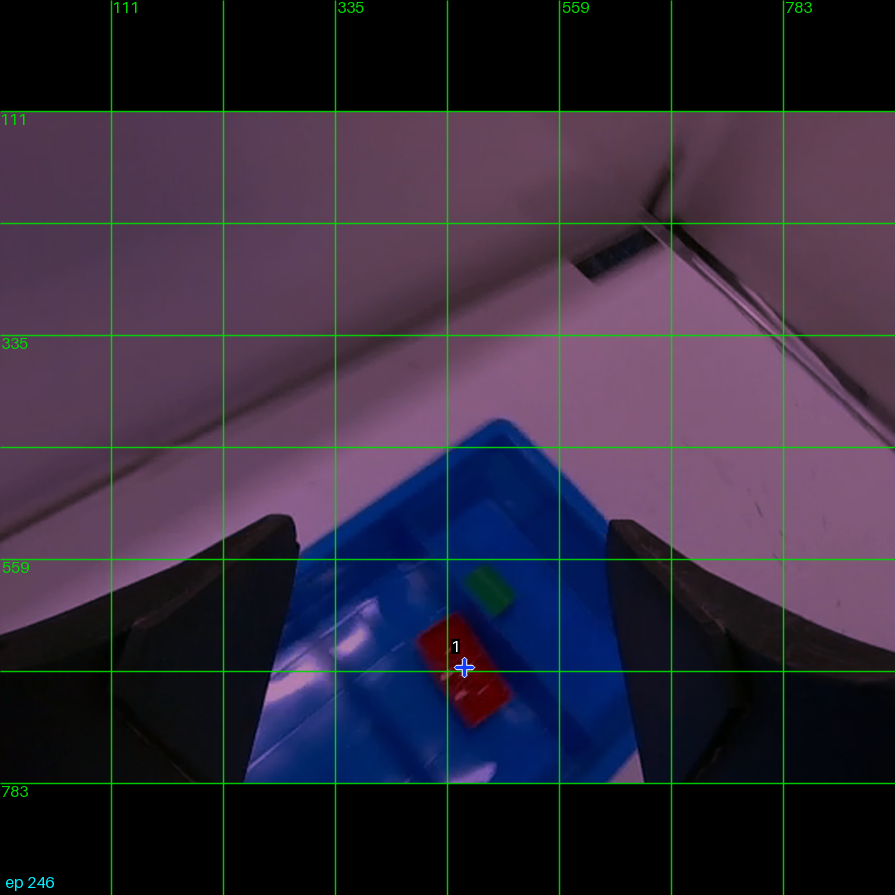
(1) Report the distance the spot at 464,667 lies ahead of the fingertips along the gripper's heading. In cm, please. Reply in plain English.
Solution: The spot at 464,667 lies ahead of the gripper tips, along the gripper axis, by 7.7 cm.
